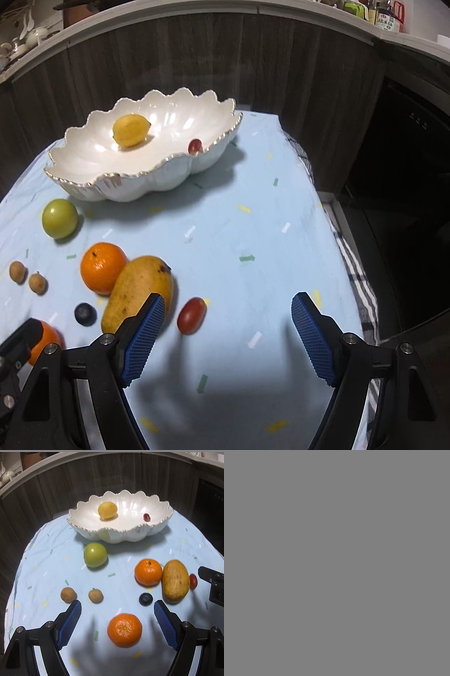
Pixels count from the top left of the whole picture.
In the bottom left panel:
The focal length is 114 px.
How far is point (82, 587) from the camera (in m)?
0.200
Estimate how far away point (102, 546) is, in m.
0.209
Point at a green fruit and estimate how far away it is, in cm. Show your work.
Location: (95, 557)
Endpoints: (93, 542), (97, 567)
Span in pixels = √((97 - 93)² + (567 - 542)²) = 25 px
True span ≈ 4.8 cm
Distance = focal length · true span / span in pixels = 114 · 4.8 / 25 = 21.9 cm
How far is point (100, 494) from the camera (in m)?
0.550
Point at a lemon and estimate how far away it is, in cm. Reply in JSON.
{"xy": [107, 510], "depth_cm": 29.6}
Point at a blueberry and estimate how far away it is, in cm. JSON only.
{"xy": [145, 599], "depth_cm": 16.6}
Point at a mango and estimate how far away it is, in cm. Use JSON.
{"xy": [175, 580], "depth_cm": 15.7}
